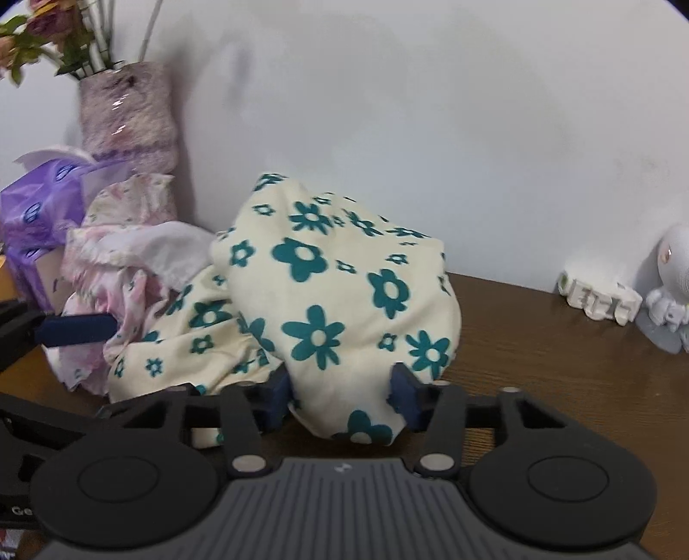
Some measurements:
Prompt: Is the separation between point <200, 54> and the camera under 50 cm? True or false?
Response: True

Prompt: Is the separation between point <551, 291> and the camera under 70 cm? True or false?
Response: True

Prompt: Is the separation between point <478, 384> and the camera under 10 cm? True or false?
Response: False

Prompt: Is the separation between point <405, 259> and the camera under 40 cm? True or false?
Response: True

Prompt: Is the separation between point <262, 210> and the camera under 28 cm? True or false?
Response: True

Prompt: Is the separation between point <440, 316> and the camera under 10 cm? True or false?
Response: False

